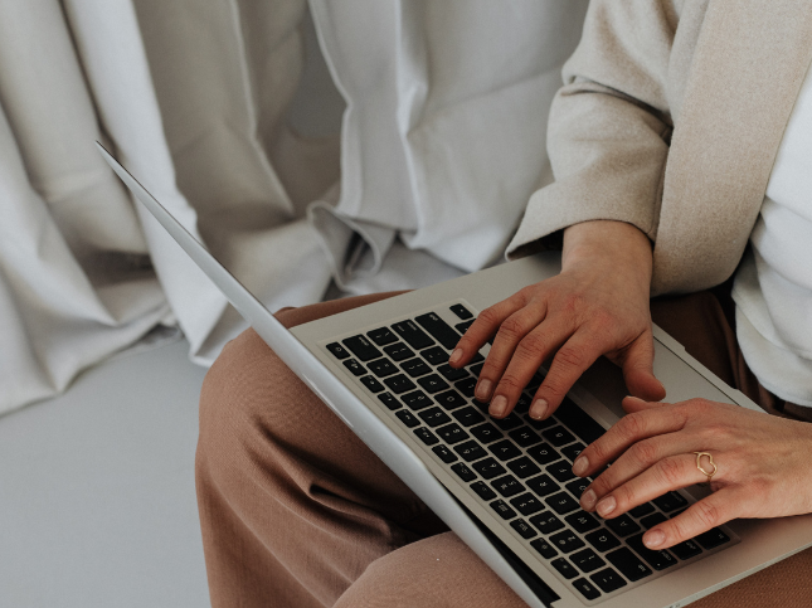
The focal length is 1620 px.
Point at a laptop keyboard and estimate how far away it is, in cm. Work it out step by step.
Location: (514, 455)
Endpoints: (363, 334), (657, 572)
Apparent size = √((657 − 363)² + (572 − 334)²) = 378 px
Actual size ≈ 23.5 cm
Distance = focal length × actual size / apparent size = 1620 × 23.5 / 378 = 100.7 cm
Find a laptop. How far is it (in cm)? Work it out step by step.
Location: (514, 453)
Endpoints: (105, 157), (721, 585)
Apparent size = √((721 − 105)² + (585 − 157)²) = 750 px
Actual size ≈ 45.2 cm
Distance = focal length × actual size / apparent size = 1620 × 45.2 / 750 = 97.6 cm
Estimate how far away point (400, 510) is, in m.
1.12
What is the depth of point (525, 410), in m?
1.05
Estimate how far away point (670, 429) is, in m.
0.98
